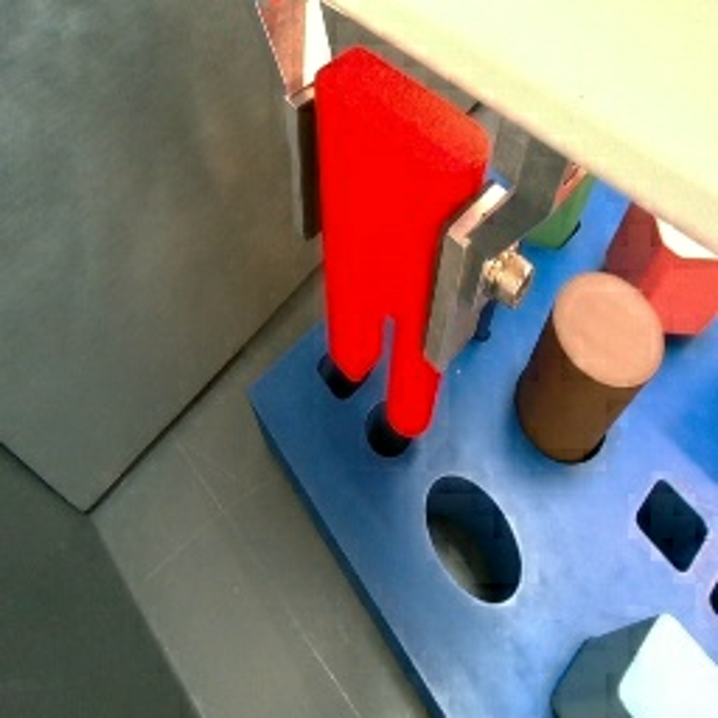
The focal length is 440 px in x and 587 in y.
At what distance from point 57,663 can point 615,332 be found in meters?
0.233

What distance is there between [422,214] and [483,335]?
11.6cm

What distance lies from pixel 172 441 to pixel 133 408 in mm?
27

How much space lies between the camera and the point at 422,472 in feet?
0.651

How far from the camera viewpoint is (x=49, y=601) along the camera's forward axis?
0.184 metres

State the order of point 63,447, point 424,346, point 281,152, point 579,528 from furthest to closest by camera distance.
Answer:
point 281,152
point 63,447
point 579,528
point 424,346

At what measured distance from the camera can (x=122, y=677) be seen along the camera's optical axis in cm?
18.7

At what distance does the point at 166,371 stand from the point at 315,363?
0.097m

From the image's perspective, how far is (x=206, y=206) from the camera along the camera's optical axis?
26.3 centimetres

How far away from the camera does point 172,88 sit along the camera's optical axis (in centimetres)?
24.8

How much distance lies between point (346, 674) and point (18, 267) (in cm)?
22.3

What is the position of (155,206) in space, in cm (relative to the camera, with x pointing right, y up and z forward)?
(-11.1, 6.7, 24.9)

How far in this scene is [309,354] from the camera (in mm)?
226

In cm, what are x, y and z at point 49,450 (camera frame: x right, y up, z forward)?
(-16.0, -3.5, 23.1)

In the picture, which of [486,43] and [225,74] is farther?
[225,74]

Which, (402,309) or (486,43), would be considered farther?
(402,309)

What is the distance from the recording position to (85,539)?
230 millimetres

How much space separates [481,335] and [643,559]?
0.326ft

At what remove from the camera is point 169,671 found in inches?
8.37

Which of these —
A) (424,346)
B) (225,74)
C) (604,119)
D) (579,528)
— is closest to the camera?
(604,119)

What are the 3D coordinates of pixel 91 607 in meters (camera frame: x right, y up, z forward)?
(-0.120, -0.085, 0.201)

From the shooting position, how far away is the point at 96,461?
243 millimetres

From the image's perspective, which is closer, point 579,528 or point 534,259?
point 579,528
